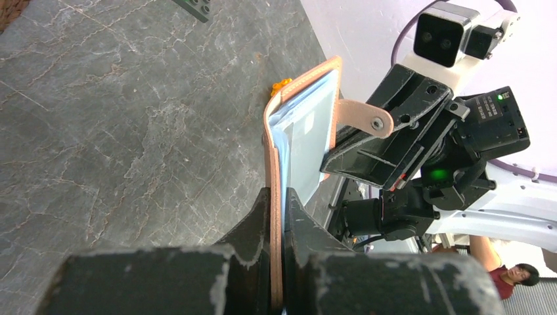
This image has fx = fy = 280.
- range to the surface at 200,144 (mm): 290
- the surface at 236,209 camera distance (mm): 313
- the surface at 398,84 camera distance (mm): 244
- point-to-point distance the surface at 236,209–the surface at 31,109 (mm): 193
- distant one of the surface at 66,142, the surface at 196,115: surface at 196,115
